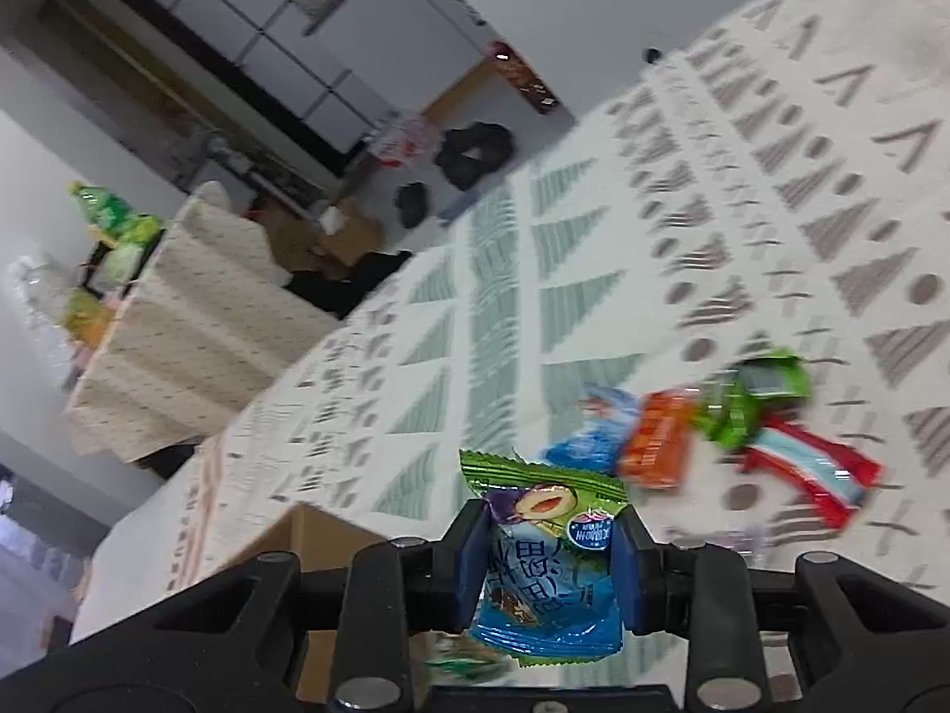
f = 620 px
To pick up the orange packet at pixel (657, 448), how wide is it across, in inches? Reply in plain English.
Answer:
The breadth of the orange packet at pixel (657, 448) is about 1.2 inches.
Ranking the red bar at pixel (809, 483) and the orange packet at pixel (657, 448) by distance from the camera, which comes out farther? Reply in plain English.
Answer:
Of the two, the red bar at pixel (809, 483) and the orange packet at pixel (657, 448), the farther is the orange packet.
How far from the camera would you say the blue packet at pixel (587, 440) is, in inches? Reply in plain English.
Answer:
The distance from the camera to the blue packet at pixel (587, 440) is 12.4 inches.
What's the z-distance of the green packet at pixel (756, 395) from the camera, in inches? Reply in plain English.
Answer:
The range from the camera to the green packet at pixel (756, 395) is 10.5 inches.
